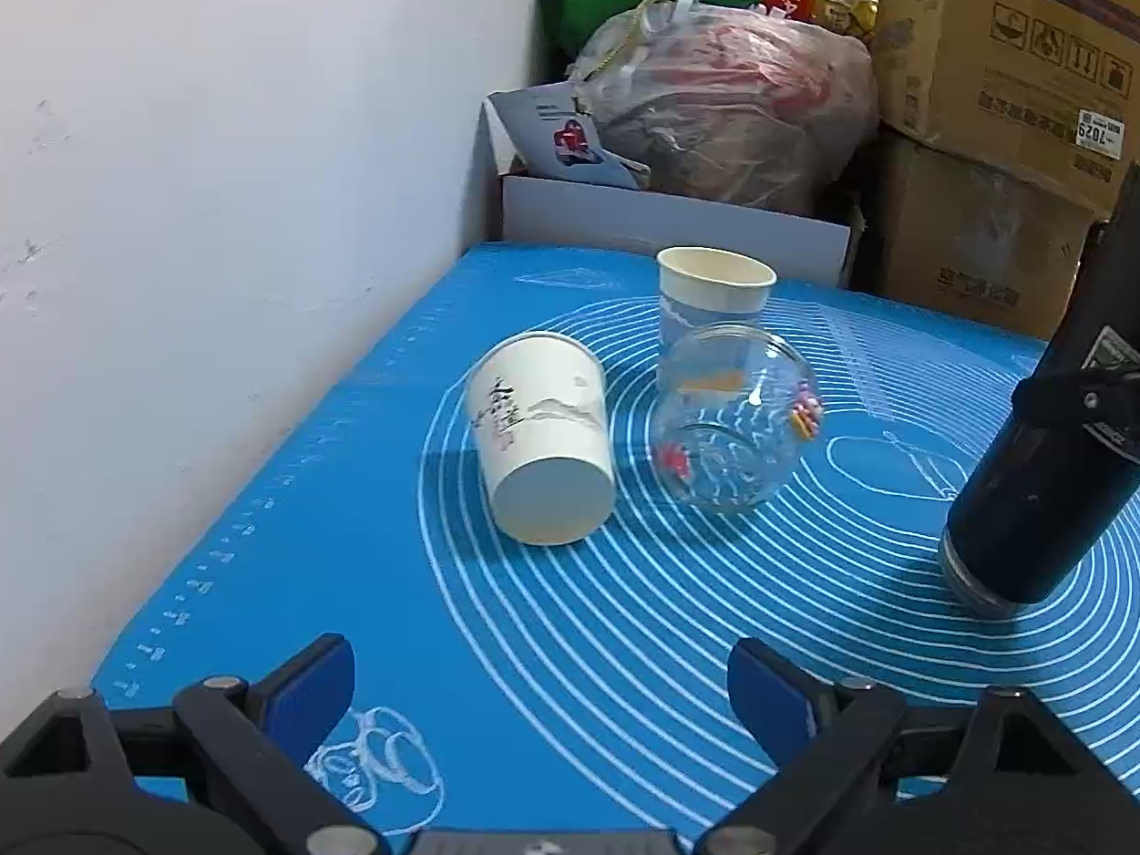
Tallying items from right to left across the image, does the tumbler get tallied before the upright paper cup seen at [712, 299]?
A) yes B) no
A
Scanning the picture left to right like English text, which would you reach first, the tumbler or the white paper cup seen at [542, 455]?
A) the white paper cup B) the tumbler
A
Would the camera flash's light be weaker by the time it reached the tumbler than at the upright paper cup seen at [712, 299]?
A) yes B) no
B
